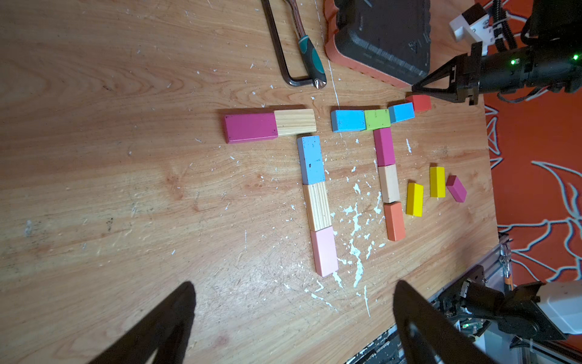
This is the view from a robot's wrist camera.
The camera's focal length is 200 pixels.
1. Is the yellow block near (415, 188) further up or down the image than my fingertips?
Up
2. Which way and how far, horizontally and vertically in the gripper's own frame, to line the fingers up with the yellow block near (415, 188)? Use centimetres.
23 centimetres right and 10 centimetres down
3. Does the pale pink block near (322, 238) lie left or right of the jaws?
Right
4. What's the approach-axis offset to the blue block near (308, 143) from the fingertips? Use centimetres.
20 centimetres
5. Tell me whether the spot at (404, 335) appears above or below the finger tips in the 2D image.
Below
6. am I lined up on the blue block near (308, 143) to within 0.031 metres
Yes
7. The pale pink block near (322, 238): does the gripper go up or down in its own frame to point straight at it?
Down
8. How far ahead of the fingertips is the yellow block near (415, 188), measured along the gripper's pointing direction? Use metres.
0.27 metres
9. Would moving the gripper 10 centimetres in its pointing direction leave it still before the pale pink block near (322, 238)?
Yes
